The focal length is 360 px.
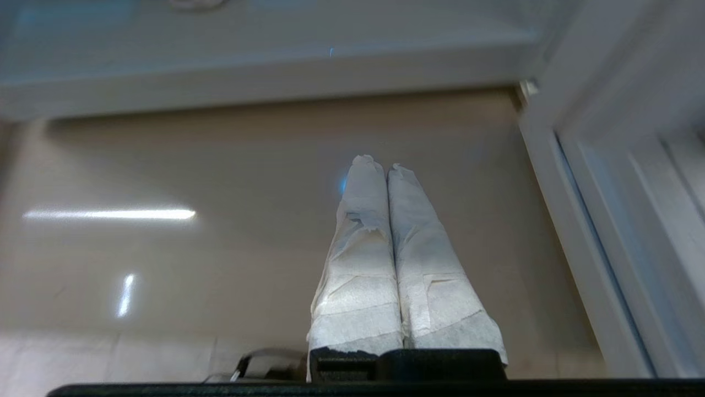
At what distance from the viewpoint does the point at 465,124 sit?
22.7 cm

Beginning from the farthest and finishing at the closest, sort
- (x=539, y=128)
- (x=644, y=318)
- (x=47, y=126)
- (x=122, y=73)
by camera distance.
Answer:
(x=47, y=126)
(x=122, y=73)
(x=539, y=128)
(x=644, y=318)

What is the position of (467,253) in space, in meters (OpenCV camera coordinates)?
(0.063, 0.030, 0.203)

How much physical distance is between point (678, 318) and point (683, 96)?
0.078 metres

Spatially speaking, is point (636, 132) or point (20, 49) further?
point (20, 49)

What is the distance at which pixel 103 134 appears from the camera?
10.42 inches

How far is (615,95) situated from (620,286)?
0.075 m

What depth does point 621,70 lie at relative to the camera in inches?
5.11

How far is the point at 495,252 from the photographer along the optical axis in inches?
7.89

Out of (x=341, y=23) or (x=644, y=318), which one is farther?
(x=341, y=23)

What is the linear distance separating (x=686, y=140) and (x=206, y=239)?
0.243 meters

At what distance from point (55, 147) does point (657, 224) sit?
0.369 meters

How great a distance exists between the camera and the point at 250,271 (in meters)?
0.217

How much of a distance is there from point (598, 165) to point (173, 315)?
23.9 centimetres

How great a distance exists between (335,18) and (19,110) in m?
0.226

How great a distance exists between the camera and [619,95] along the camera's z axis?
0.435ft

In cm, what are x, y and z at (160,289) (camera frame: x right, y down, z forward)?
(-12.2, 5.5, 22.2)

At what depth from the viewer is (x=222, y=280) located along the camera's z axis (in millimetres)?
217

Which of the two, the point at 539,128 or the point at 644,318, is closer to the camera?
the point at 644,318

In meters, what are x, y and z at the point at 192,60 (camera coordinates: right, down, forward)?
(-0.096, -0.083, 0.210)

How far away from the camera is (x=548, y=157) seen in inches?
6.87

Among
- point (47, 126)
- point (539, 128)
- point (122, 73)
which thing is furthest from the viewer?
point (47, 126)

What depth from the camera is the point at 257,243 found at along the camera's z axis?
0.727 feet
